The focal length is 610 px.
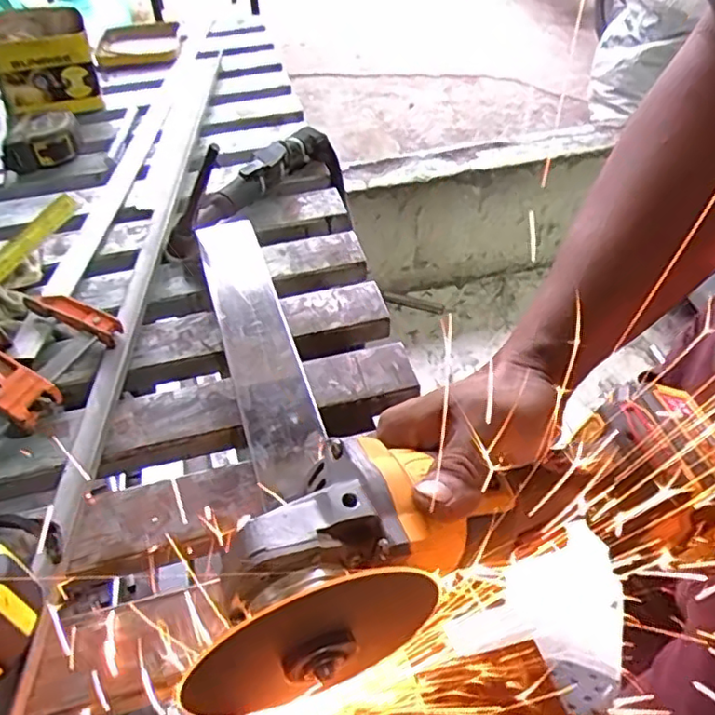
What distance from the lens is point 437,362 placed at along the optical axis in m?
1.633

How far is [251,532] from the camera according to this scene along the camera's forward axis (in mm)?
247

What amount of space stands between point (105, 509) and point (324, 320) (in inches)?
8.47

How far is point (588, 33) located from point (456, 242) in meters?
1.128

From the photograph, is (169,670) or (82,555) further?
(82,555)

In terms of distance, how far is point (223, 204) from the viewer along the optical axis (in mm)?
595

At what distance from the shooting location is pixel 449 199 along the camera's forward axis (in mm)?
1581

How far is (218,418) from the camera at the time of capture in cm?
43.8

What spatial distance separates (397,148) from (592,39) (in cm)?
101.9

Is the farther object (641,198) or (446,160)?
(446,160)

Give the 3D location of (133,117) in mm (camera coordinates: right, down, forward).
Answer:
(-290, -311, 780)

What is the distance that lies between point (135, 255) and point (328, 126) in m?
1.349

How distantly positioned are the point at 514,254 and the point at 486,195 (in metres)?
0.242

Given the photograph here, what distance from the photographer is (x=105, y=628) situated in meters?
0.338

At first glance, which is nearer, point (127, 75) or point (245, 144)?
point (245, 144)

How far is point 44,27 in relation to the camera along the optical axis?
2.501 ft

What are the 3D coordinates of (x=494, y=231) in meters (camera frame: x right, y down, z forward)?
(0.378, -0.348, 1.680)

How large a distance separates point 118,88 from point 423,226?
37.66 inches

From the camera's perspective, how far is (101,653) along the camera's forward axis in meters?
0.334

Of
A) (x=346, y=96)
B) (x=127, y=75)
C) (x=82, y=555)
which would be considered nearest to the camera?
(x=82, y=555)

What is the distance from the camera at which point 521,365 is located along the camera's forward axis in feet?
1.128

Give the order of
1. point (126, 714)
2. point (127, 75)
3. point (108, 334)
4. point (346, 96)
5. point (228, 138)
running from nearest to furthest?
point (126, 714) → point (108, 334) → point (228, 138) → point (127, 75) → point (346, 96)

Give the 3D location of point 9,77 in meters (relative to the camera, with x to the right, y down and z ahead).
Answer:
(-0.405, -0.326, 0.698)
